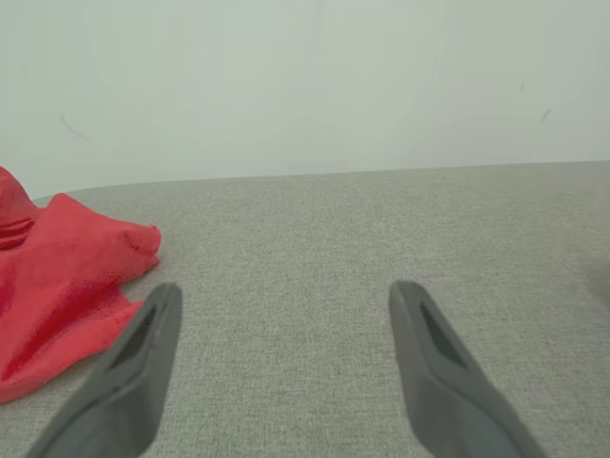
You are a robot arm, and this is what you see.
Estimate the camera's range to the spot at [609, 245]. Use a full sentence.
The camera is separated from the spot at [609, 245] by 13 in.
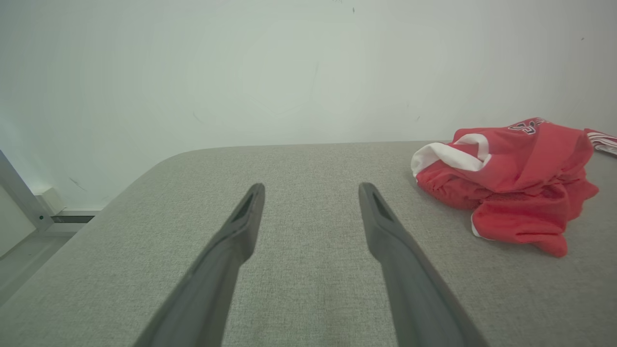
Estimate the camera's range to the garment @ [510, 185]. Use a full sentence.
The camera is separated from the garment @ [510, 185] by 8 in.
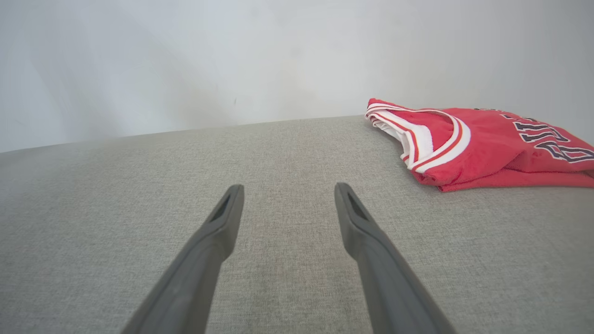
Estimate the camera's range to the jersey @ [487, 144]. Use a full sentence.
The camera is separated from the jersey @ [487, 144] by 8 in.
